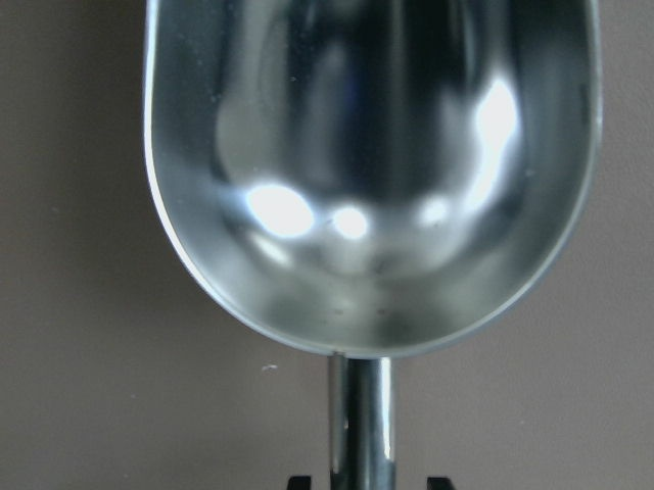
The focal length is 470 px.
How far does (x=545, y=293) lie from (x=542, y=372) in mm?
32

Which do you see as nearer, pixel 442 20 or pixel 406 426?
pixel 442 20

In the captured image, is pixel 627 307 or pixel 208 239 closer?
pixel 208 239

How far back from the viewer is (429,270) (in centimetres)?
13.7

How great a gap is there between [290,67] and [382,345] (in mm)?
80

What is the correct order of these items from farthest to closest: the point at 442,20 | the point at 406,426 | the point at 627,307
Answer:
the point at 406,426 → the point at 627,307 → the point at 442,20

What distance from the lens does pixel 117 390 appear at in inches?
7.42

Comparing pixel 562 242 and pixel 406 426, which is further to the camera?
pixel 406 426

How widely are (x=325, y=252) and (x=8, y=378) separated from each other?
14.8 cm

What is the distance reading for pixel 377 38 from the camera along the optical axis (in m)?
0.130

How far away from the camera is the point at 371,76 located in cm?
13.4

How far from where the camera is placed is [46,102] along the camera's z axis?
14.6 cm

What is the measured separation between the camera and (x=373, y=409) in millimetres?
118

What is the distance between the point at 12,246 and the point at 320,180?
114 millimetres

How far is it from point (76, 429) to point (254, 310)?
130 millimetres

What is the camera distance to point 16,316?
178 mm

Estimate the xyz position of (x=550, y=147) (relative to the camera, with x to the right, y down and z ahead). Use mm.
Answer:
(63, -27, 135)

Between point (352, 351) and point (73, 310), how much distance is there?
0.383ft

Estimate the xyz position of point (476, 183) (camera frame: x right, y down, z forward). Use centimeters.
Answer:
(4.3, -1.8, 13.8)

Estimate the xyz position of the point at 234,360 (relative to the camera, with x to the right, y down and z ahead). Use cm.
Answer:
(-3.5, 4.4, 17.8)

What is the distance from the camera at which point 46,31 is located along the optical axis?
138 mm

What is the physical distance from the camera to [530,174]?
5.37 inches

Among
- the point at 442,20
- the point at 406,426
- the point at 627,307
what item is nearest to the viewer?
the point at 442,20
